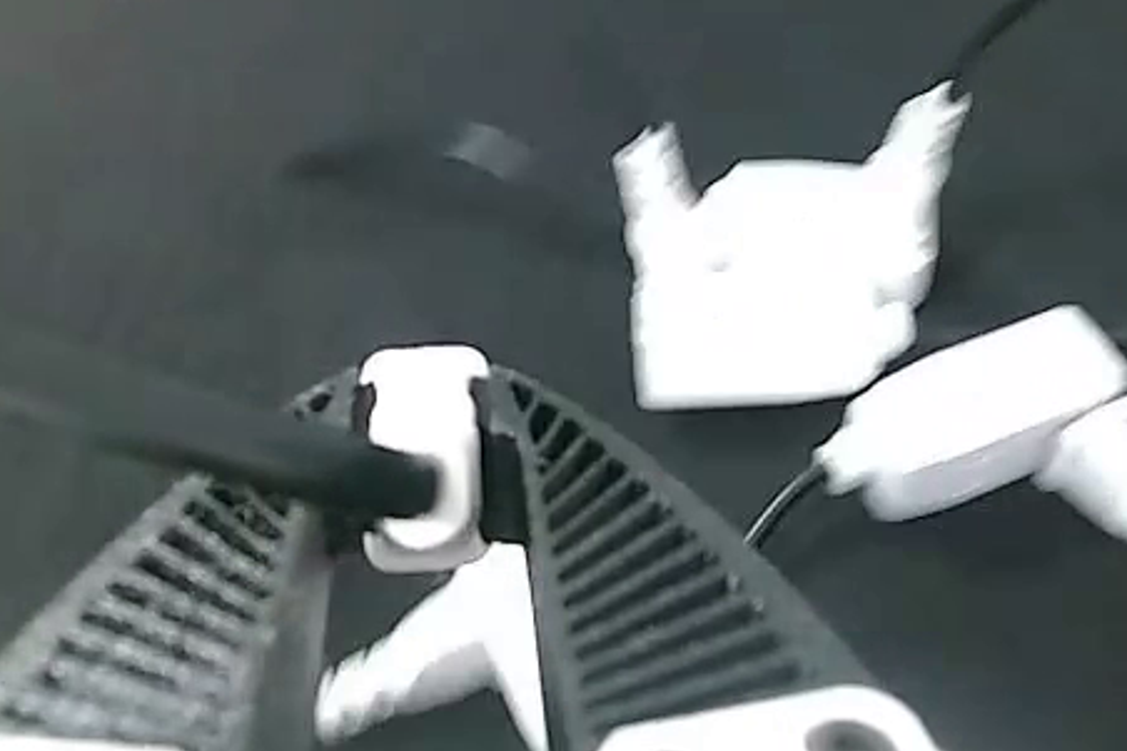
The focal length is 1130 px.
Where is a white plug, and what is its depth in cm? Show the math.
Pixel: (779, 283)
Edges: (634, 267), (936, 237)
Span in the image = √((936 - 634)² + (267 - 237)²) = 303 px
Actual span ≈ 7.1 cm
Depth = focal length × actual span / span in the image = 1130 × 7.1 / 303 = 26.5 cm
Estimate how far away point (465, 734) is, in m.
0.22
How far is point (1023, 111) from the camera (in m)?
0.29
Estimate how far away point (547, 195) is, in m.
0.30
